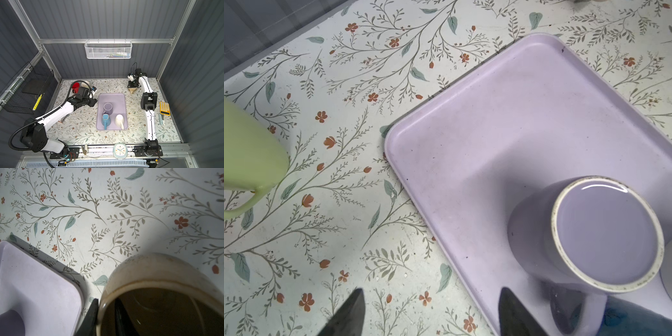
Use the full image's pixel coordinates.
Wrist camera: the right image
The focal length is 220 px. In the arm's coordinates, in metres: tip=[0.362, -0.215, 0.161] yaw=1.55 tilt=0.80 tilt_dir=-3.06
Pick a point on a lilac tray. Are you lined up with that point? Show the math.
Lilac tray: pixel (489, 134)
Spot straight below the gripper: (443, 274)
Gap right in the image ≈ 0.061 m
Gap up in the image ≈ 0.150 m
Image right, in the arm's axes = (cos(yaw), sin(yaw)) = (cos(1.55), sin(1.55)) = (0.021, 1.000)
Image up, in the arm's axes = (-sin(yaw), cos(yaw)) = (-1.000, 0.021)
Move = gap right * image right + gap up * image up = 0.061 * (0.021, 1.000) + 0.150 * (-1.000, 0.021) = (-0.149, 0.064) m
Target = tip + move = (0.362, -0.215) + (-0.149, 0.064) = (0.213, -0.151) m
Length of the move = sqrt((-0.149)^2 + 0.064^2) = 0.162 m
Lined up (within 0.02 m)? 0.162 >= 0.02, so no
